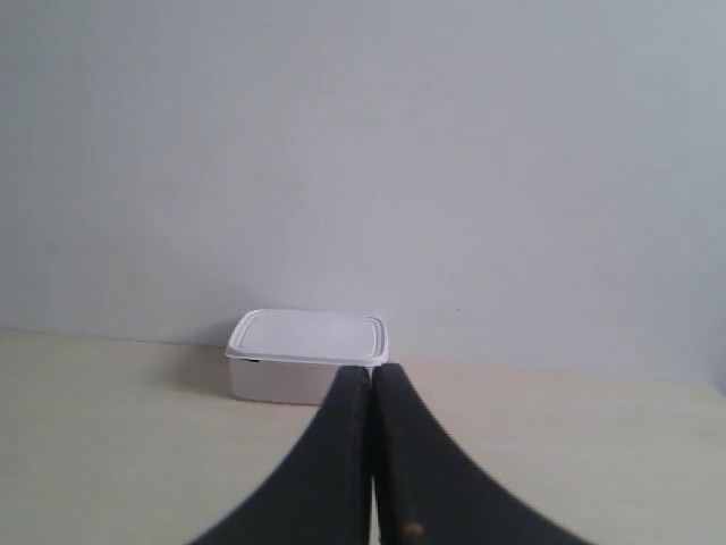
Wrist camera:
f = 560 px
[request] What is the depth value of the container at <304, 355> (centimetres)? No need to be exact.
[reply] The distance between the lens and the container at <304, 355> is 63cm.
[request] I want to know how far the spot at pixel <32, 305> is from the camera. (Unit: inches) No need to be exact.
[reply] The range from the camera to the spot at pixel <32, 305> is 31in.
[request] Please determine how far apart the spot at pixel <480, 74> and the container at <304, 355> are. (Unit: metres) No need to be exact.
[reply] The distance from the spot at pixel <480, 74> to the container at <304, 355> is 0.38m.
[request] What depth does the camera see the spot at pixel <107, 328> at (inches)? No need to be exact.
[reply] The spot at pixel <107, 328> lies at roughly 31in from the camera.
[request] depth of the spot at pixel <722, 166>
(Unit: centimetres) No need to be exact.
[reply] The camera is separated from the spot at pixel <722, 166> by 66cm.
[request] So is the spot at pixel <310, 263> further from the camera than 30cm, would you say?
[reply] Yes.
